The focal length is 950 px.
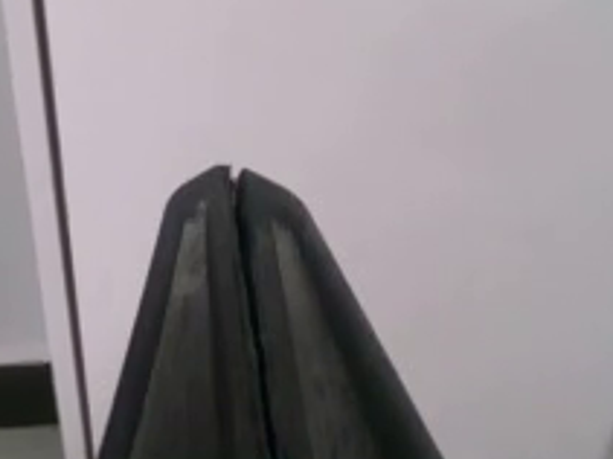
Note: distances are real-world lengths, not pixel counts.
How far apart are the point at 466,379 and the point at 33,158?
19.9cm

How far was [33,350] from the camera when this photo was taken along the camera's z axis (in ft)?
2.292

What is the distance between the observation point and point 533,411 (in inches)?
16.69

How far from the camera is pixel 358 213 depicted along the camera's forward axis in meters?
0.339

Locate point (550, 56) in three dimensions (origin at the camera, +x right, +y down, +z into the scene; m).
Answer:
(0.073, -0.053, 0.315)

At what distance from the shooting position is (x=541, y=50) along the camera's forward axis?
313mm

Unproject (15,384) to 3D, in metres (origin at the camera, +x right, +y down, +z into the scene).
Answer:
(-0.223, 0.119, 0.711)

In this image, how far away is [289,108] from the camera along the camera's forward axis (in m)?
0.308

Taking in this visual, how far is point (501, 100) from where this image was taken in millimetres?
322

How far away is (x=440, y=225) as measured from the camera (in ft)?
1.146

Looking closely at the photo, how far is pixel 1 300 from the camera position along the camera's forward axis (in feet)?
2.187

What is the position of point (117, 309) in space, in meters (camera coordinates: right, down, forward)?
(-0.070, 0.029, 0.346)

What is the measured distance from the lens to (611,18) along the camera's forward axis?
310mm
